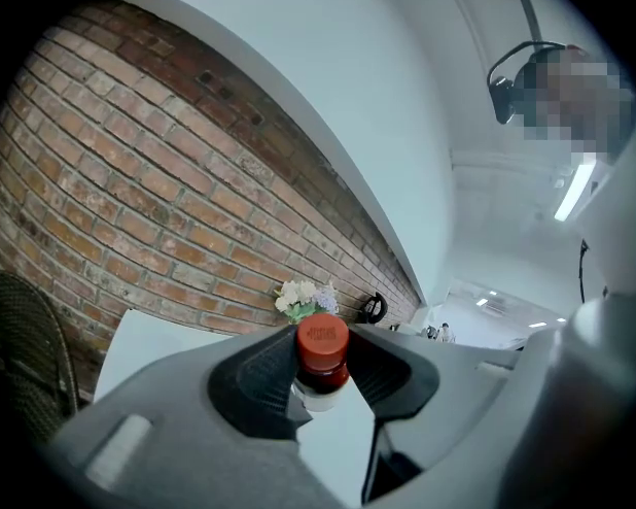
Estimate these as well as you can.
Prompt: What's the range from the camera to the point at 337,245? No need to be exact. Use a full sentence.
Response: The camera's distance to the point at 337,245 comes out to 66 centimeters.

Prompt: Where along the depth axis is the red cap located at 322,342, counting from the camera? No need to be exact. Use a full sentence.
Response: The z-distance from the camera to the red cap located at 322,342 is 8 centimeters.

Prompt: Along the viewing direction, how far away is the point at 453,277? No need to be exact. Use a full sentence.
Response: Seen from the camera, the point at 453,277 lies at a depth of 210 centimeters.

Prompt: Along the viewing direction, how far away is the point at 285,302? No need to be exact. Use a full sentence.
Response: The point at 285,302 appears at a camera distance of 46 centimeters.

